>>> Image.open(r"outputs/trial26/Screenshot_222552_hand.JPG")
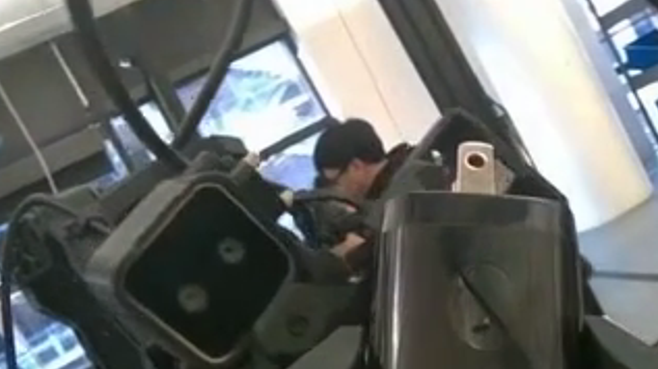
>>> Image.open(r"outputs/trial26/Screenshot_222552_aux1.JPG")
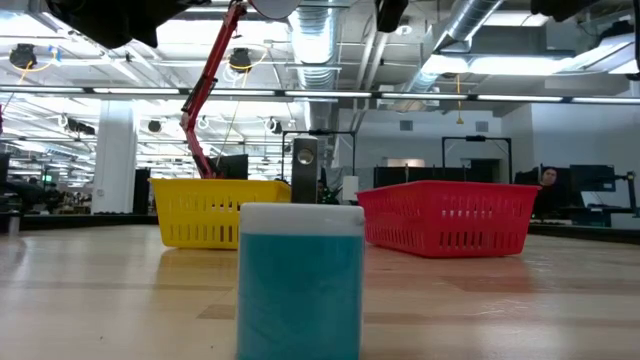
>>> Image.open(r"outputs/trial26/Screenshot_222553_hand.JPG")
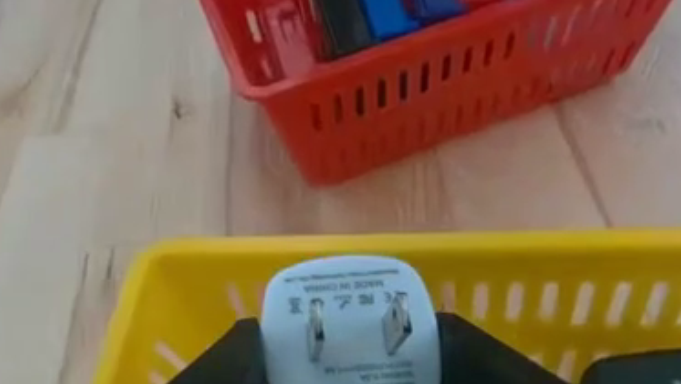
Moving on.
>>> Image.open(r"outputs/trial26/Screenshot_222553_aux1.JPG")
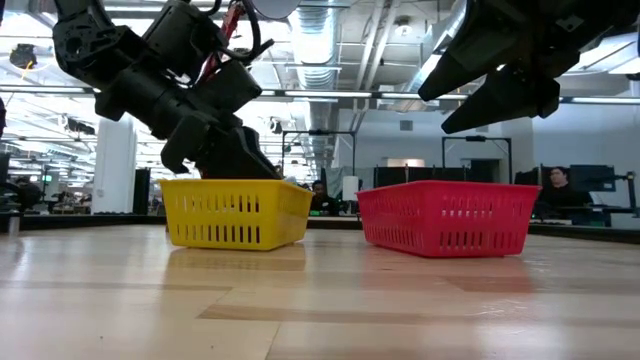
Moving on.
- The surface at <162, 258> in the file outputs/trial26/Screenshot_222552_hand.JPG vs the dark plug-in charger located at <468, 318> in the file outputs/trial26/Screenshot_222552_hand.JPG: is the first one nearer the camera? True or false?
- false
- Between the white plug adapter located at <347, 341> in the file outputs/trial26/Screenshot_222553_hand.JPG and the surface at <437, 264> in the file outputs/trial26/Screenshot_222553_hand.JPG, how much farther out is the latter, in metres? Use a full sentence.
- Depth-wise, the surface at <437, 264> in the file outputs/trial26/Screenshot_222553_hand.JPG exceeds the white plug adapter located at <347, 341> in the file outputs/trial26/Screenshot_222553_hand.JPG by 0.028 metres.
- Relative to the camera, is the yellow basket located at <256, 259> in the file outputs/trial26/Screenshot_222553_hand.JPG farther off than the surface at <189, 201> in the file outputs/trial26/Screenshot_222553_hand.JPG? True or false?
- false
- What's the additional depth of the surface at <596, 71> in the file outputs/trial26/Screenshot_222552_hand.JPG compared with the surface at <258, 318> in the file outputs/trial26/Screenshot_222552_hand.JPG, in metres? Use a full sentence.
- The additional distance from the camera to the surface at <596, 71> in the file outputs/trial26/Screenshot_222552_hand.JPG, beyond the surface at <258, 318> in the file outputs/trial26/Screenshot_222552_hand.JPG, is 4.048 metres.
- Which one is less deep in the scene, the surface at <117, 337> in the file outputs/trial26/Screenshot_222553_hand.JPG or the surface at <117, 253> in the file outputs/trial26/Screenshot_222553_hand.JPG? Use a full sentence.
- Of the surface at <117, 337> in the file outputs/trial26/Screenshot_222553_hand.JPG and the surface at <117, 253> in the file outputs/trial26/Screenshot_222553_hand.JPG, nearest the camera position is the surface at <117, 337> in the file outputs/trial26/Screenshot_222553_hand.JPG.
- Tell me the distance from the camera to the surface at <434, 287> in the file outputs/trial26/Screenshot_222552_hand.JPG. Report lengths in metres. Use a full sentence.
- The distance from the camera to the surface at <434, 287> in the file outputs/trial26/Screenshot_222552_hand.JPG is 0.096 metres.
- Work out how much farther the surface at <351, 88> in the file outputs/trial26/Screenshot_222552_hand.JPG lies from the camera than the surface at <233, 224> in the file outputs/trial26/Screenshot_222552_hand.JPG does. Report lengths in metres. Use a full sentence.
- Along the optical axis, the surface at <351, 88> in the file outputs/trial26/Screenshot_222552_hand.JPG is offset behind the surface at <233, 224> in the file outputs/trial26/Screenshot_222552_hand.JPG by 4.295 metres.
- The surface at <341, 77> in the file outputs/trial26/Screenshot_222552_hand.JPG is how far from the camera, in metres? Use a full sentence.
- Relative to the camera, the surface at <341, 77> in the file outputs/trial26/Screenshot_222552_hand.JPG sits at a depth of 4.523 metres.
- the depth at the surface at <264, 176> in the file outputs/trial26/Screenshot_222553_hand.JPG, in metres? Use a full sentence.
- The camera sees the surface at <264, 176> in the file outputs/trial26/Screenshot_222553_hand.JPG at a depth of 0.222 metres.
